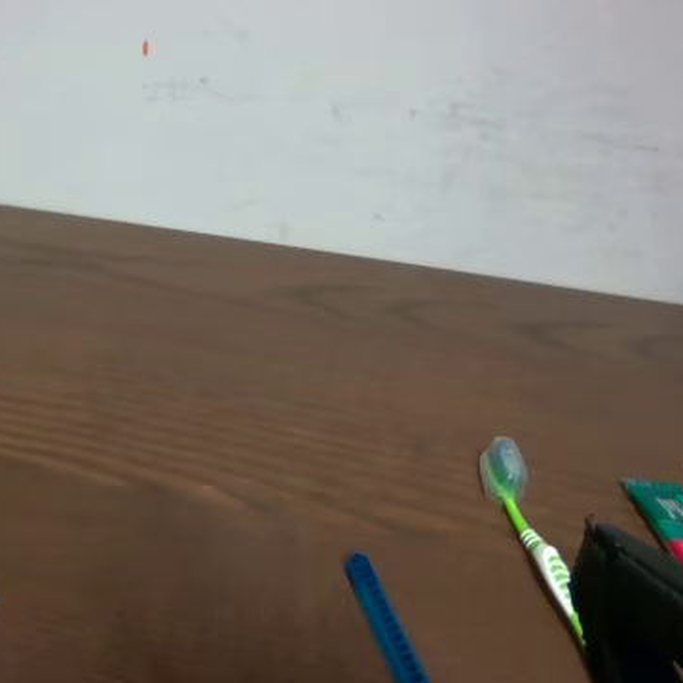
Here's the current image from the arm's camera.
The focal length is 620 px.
Query: A puck slides from the toothbrush at 501,465 horizontally toward the right border of the image. Will it go over the image's central vertical line?
Result: no
Query: If the photo is flipped horizontally, on which side of the toothbrush at 501,465 would the toothpaste at 663,499 appear: right or left?
Result: left
